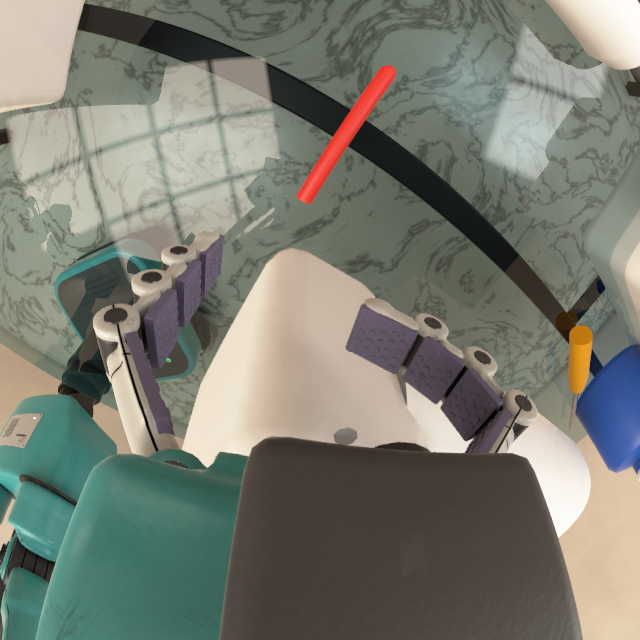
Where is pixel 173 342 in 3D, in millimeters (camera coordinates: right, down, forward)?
(-52, 8, 103)

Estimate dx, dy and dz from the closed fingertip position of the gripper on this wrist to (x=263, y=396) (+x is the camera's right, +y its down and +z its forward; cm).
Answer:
(-2.8, 5.5, -0.1)

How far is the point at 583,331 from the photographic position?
0.392 m

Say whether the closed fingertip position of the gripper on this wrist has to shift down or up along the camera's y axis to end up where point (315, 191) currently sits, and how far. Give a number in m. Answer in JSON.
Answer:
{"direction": "up", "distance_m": 0.102}

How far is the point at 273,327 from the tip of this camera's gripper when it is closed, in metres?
0.059

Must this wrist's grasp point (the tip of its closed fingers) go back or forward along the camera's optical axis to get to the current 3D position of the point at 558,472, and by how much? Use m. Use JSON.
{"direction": "forward", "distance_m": 0.134}

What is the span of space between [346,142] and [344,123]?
1.8 centimetres

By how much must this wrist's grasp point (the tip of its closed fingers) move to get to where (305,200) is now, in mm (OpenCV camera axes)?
(-14, -94, 129)

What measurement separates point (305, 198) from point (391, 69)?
14.8 cm

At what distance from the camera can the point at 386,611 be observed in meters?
0.014

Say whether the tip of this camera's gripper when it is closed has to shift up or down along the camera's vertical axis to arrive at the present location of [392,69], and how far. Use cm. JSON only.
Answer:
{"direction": "up", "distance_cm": 20.4}

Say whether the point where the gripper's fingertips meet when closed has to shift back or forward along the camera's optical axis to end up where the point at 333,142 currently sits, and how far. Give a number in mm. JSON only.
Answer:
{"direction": "forward", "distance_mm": 101}

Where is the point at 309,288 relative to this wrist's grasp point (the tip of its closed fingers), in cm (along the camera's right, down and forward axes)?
(-0.9, -0.6, 9.2)

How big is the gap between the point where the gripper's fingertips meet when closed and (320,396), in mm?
56

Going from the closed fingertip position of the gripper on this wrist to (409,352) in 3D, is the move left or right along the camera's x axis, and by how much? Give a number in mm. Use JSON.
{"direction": "right", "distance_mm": 35}

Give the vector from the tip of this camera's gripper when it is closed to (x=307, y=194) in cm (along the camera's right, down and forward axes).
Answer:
(-1.2, -9.9, 12.6)

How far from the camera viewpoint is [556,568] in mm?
16

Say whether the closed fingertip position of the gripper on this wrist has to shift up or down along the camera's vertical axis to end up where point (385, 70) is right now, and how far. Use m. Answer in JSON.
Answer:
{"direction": "up", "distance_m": 0.201}

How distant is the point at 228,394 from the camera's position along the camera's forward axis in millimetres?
189

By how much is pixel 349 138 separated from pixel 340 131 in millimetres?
10
